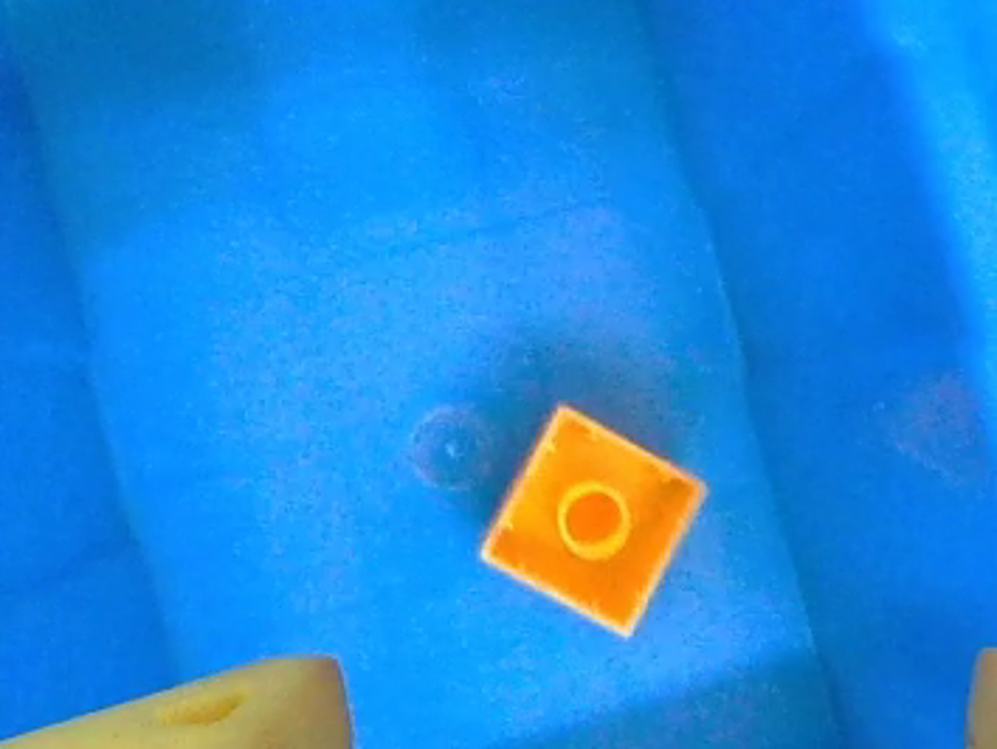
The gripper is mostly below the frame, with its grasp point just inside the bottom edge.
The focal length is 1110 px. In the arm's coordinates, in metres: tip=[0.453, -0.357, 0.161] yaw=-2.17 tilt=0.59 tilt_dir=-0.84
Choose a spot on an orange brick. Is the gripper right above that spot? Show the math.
Orange brick: at (590, 525)
Spot straight below the gripper: (555, 562)
Gap right in the picture ≈ 0.007 m
Gap up in the picture ≈ 0.007 m
Picture right, in the arm's axes = (cos(yaw), sin(yaw)) = (cos(-2.17), sin(-2.17)) = (-0.564, -0.826)
Picture up, in the arm's axes = (-sin(yaw), cos(yaw)) = (0.826, -0.564)
Move = gap right × picture right + gap up × picture up = 0.007 × (-0.564, -0.826) + 0.007 × (0.826, -0.564) = (0.002, -0.010) m
New position = tip + move = (0.453, -0.357) + (0.002, -0.010) = (0.455, -0.367) m
Distance to move = √(0.002² + (-0.010)²) = 0.010 m
Lined up (within 0.02 m)? 0.010 < 0.02, so yes
